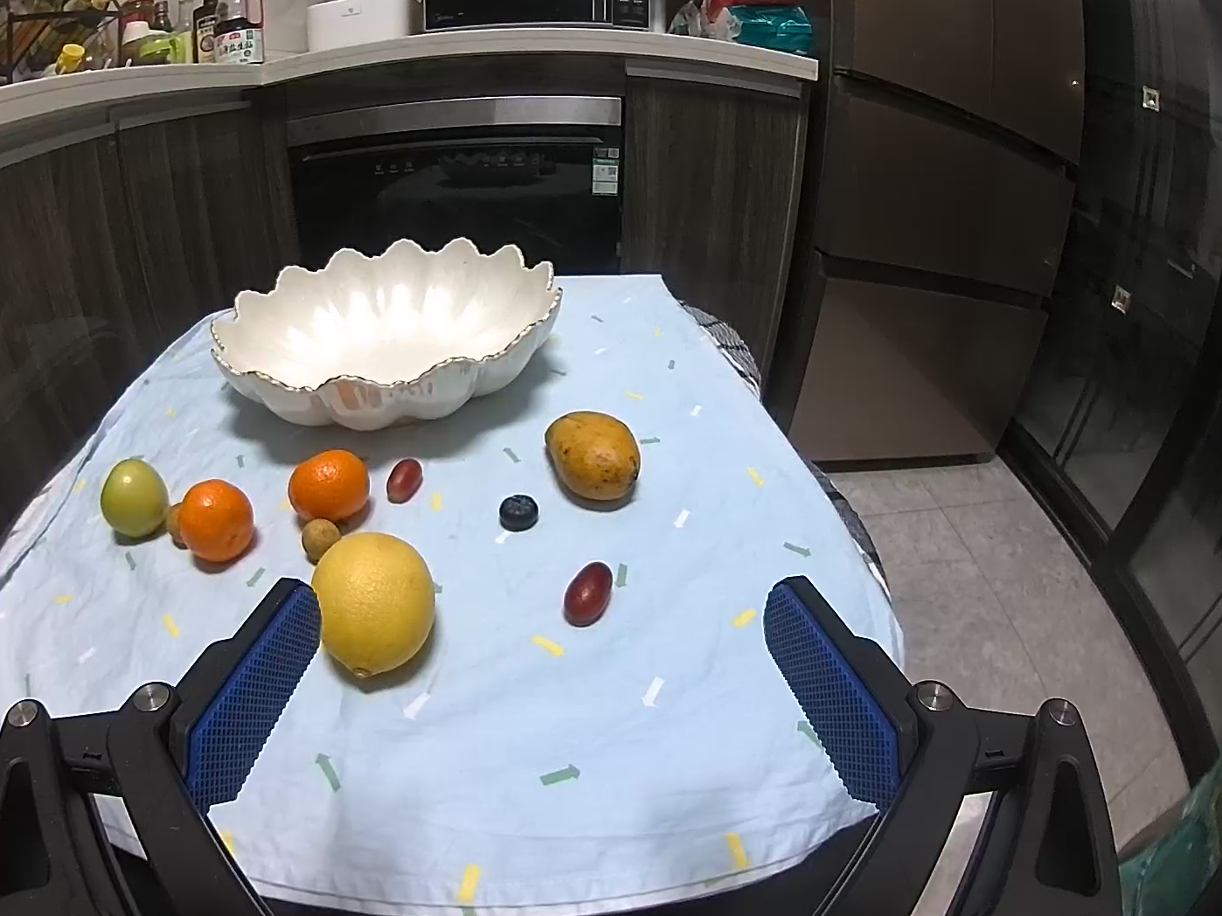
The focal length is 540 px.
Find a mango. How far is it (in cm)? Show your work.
Position in the image: (592, 457)
Edges: (549, 458), (640, 458)
Apparent size = 640 - 549 = 91 px
Real size ~ 5.2 cm
Distance = focal length * real size / apparent size = 540 * 5.2 / 91 = 30.9 cm
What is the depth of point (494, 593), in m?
0.250
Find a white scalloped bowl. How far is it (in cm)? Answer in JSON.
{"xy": [386, 339], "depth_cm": 48.1}
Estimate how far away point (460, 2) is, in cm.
79.8
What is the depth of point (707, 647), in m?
0.217
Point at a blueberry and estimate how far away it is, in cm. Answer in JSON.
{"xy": [519, 511], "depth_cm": 28.5}
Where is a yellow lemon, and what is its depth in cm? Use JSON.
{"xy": [373, 603], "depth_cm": 19.2}
